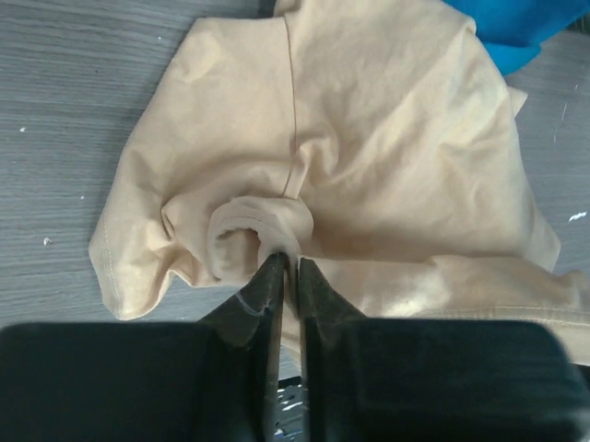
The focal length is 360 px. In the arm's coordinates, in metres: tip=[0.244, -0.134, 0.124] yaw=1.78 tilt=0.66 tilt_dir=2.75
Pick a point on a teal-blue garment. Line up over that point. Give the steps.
Teal-blue garment: at (513, 27)
Where the gripper would land: (289, 263)
Offset right in the picture ≈ 0.198 m
Offset up in the picture ≈ 0.111 m
Picture right, in the arm's axes = (cos(yaw), sin(yaw)) = (cos(1.78), sin(1.78)) = (-0.208, 0.978)
Picture up, in the arm's axes = (-sin(yaw), cos(yaw)) = (-0.978, -0.208)
Move = offset right × picture right + offset up × picture up = 0.198 × (-0.208, 0.978) + 0.111 × (-0.978, -0.208) = (-0.150, 0.171) m
Goal = tip + move = (0.244, -0.134) + (-0.150, 0.171) = (0.094, 0.037) m
Distance to move = √((-0.150)² + 0.171²) = 0.227 m
Lined up to begin with (within 0.02 m)? 0.227 ≥ 0.02, so no
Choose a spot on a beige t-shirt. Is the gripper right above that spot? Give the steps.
Beige t-shirt: at (335, 133)
Where the gripper would land: (289, 263)
Offset right in the picture ≈ 0.056 m
Offset up in the picture ≈ 0.043 m
Picture right, in the arm's axes = (cos(yaw), sin(yaw)) = (cos(1.78), sin(1.78)) = (-0.208, 0.978)
Picture up, in the arm's axes = (-sin(yaw), cos(yaw)) = (-0.978, -0.208)
Move = offset right × picture right + offset up × picture up = 0.056 × (-0.208, 0.978) + 0.043 × (-0.978, -0.208) = (-0.054, 0.046) m
Goal = tip + move = (0.244, -0.134) + (-0.054, 0.046) = (0.190, -0.088) m
Distance to move = √((-0.054)² + 0.046²) = 0.071 m
Lined up (within 0.02 m)? 0.071 ≥ 0.02, so no
